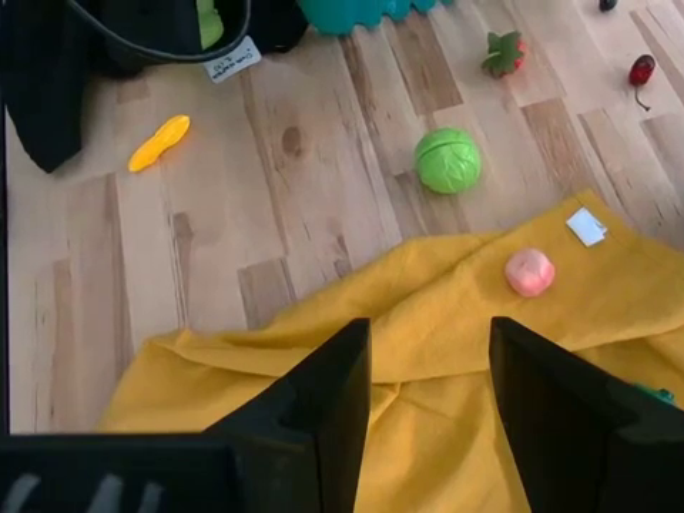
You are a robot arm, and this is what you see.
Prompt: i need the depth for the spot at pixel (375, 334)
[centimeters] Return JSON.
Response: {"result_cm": 31.1}

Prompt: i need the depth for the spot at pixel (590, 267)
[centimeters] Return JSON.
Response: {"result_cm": 31.5}

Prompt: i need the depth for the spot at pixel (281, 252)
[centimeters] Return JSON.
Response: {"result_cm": 37.5}

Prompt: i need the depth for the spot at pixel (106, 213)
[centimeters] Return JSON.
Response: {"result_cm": 40.8}

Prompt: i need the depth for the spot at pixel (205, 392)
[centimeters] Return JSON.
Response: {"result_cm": 33.2}

